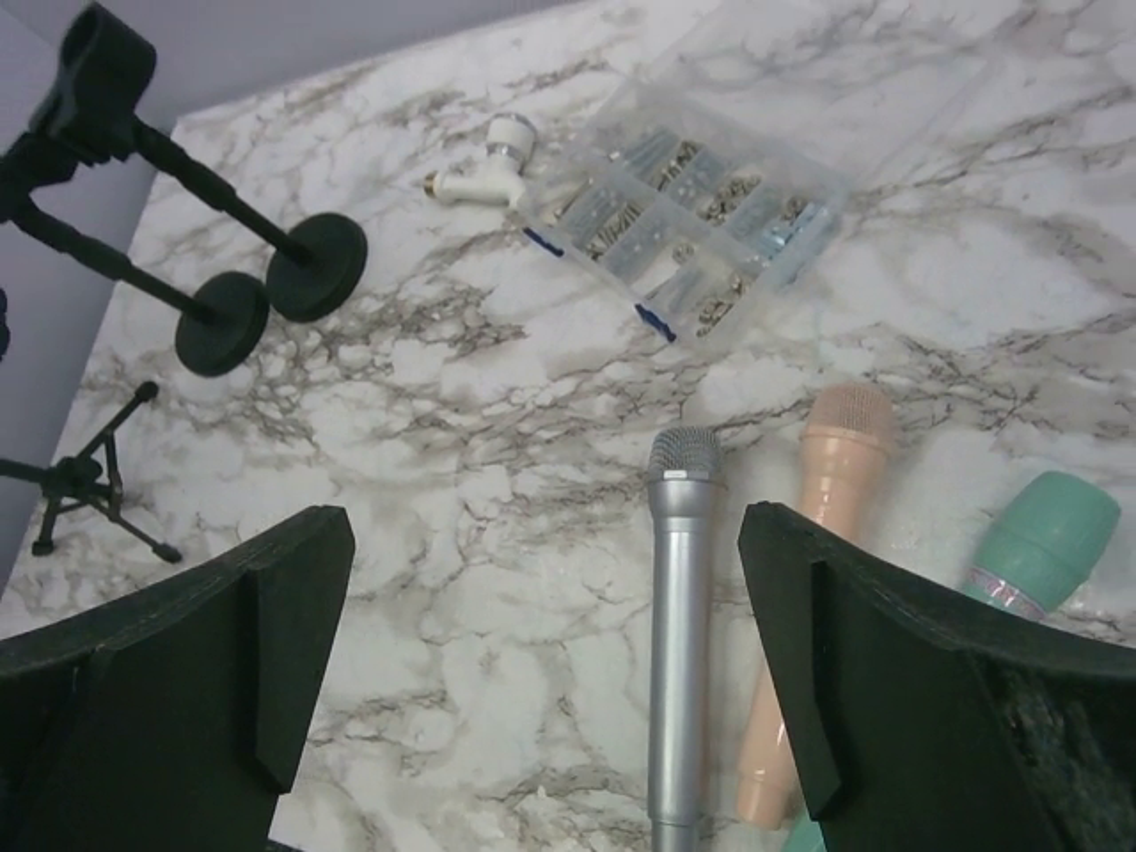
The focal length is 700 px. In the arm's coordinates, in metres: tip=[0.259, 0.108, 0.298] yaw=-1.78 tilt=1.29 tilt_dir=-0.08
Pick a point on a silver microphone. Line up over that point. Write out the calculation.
Silver microphone: pixel (684, 471)
Where the gripper would land: (764, 640)
Error right in the picture ~ -0.027 m
Error up in the picture ~ 0.089 m
Picture right, in the arm's axes = (cos(yaw), sin(yaw)) = (cos(-1.78), sin(-1.78)) = (-0.208, -0.978)
Picture up, in the arm's axes = (-sin(yaw), cos(yaw)) = (0.978, -0.208)
Move = error right * picture right + error up * picture up = -0.027 * (-0.208, -0.978) + 0.089 * (0.978, -0.208) = (0.093, 0.008) m
Target = tip + move = (0.259, 0.108) + (0.093, 0.008) = (0.352, 0.116) m
Length of the move = sqrt(0.093**2 + 0.008**2) = 0.093 m
Lined up already (within 0.02 m)? 0.093 >= 0.02, so no
